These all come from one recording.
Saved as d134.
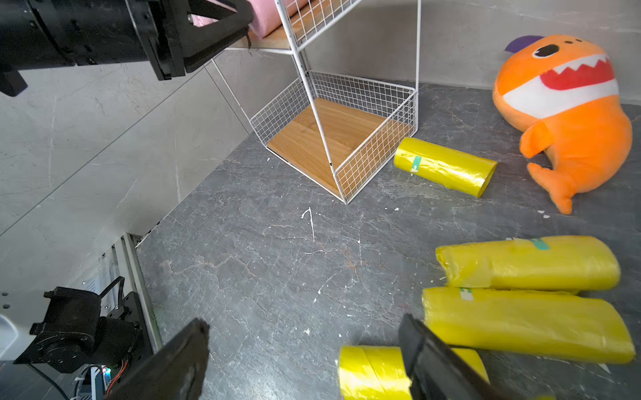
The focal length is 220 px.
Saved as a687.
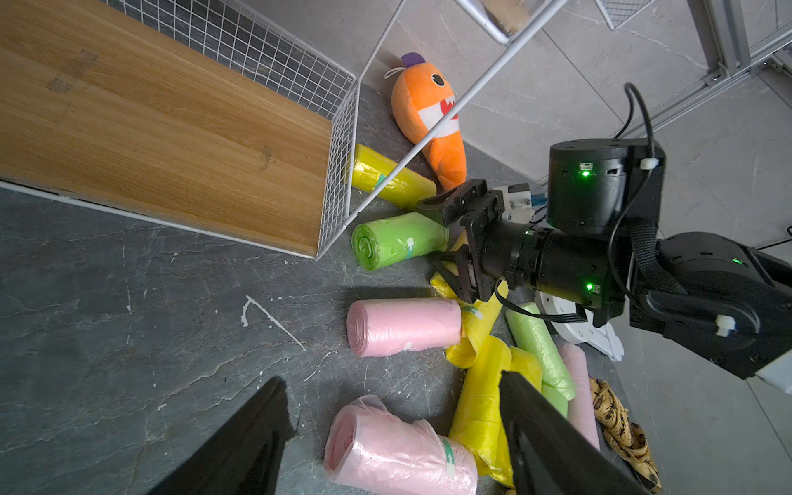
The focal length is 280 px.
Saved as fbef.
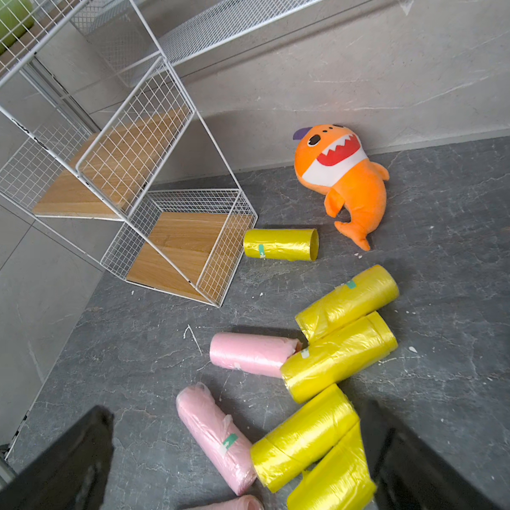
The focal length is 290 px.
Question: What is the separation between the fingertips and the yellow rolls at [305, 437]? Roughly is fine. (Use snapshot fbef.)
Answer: I estimate 0.28 m.

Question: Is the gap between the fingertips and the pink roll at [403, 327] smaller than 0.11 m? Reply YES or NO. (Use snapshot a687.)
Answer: NO.

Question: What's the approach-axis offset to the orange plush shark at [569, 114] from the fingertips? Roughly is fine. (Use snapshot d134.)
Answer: Roughly 0.23 m.

